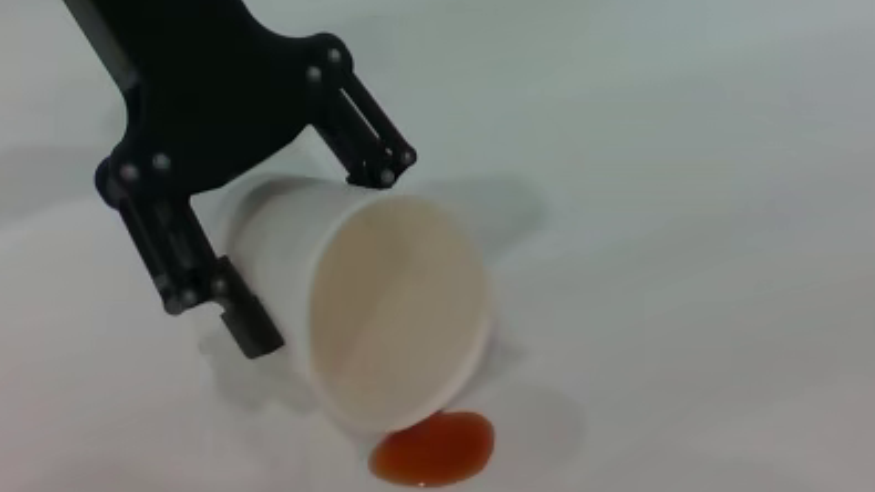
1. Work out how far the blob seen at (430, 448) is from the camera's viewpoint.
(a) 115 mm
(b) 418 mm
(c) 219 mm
b
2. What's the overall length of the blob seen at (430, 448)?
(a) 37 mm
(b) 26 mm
a
